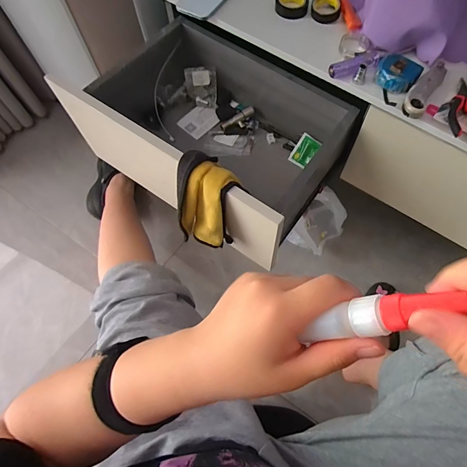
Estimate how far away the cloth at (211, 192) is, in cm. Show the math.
Edges: (209, 156), (209, 247)
True size across the view ≈ 15.7 cm
Size in pixels = 247 - 156 = 91 px
Focal length ≈ 320 px
Depth = focal length * true size / size in pixels = 320 * 15.7 / 91 = 55.2 cm
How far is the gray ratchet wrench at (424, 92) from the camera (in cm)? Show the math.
Edges: (442, 60), (407, 116)
True size across the view ≈ 11.3 cm
Size in pixels = sqrt((442 - 407)^2 + (116 - 60)^2) = 66 px
Depth = focal length * true size / size in pixels = 320 * 11.3 / 66 = 54.8 cm
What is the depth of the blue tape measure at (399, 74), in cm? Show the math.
Edges: (378, 62), (416, 81)
True size across the view ≈ 7.3 cm
Size in pixels = sqrt((416 - 378)^2 + (81 - 62)^2) = 42 px
Depth = focal length * true size / size in pixels = 320 * 7.3 / 42 = 55.6 cm
